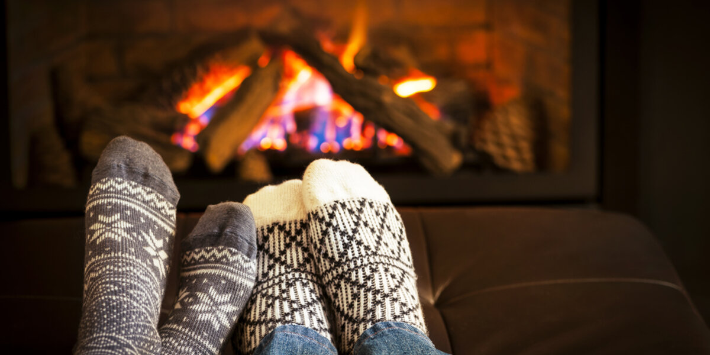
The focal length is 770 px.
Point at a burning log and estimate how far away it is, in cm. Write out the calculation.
Position in the image: (371, 98)
Edge pixels: (274, 24), (459, 164)
Apparent span = √((459 - 274)² + (164 - 24)²) = 232 px
Actual span ≈ 40.0 cm
Distance = focal length × actual span / apparent span = 770 × 40.0 / 232 = 132.8 cm
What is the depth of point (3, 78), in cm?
128.1
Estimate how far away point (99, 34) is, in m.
1.405
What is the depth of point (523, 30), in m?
1.415
